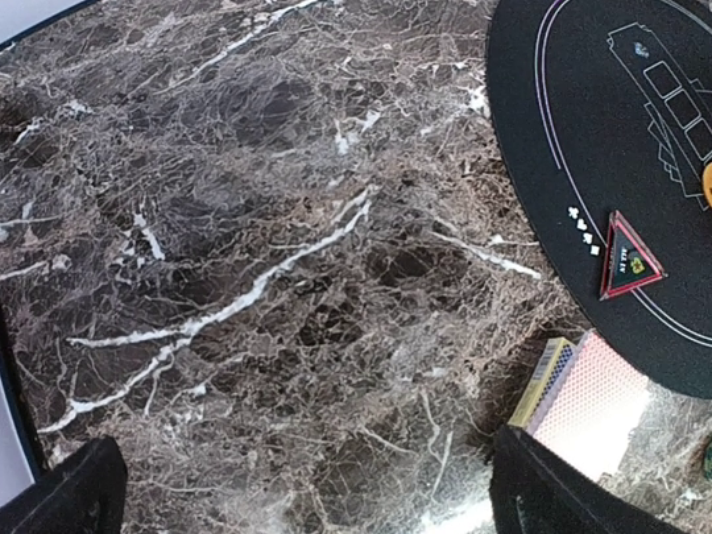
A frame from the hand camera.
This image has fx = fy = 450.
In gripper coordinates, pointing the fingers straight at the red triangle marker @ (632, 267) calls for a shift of 25.0 cm to the right and 5.4 cm down.
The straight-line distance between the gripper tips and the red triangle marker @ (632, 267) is 31.2 cm.
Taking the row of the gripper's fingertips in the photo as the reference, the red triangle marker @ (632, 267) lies above it.
